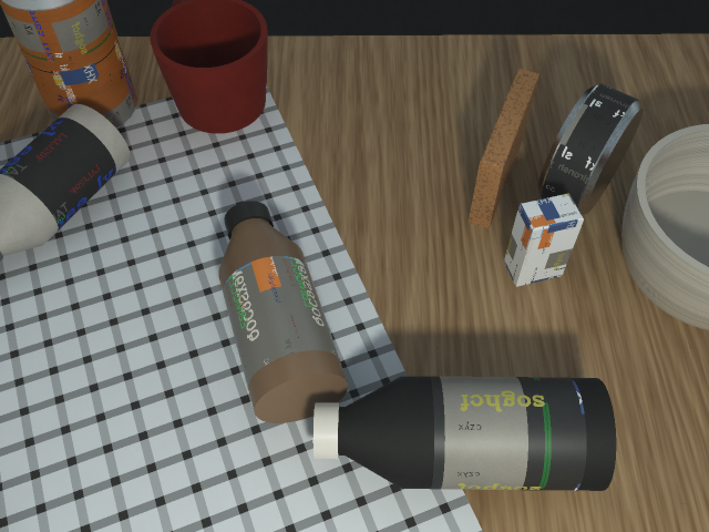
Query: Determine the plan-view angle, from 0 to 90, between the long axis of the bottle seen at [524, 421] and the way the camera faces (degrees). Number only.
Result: 89
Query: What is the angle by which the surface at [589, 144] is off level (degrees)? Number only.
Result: 40
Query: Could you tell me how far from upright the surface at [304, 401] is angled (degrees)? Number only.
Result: 0
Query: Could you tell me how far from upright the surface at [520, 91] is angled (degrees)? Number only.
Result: 90
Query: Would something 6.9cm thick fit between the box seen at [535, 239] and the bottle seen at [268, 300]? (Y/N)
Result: Y.
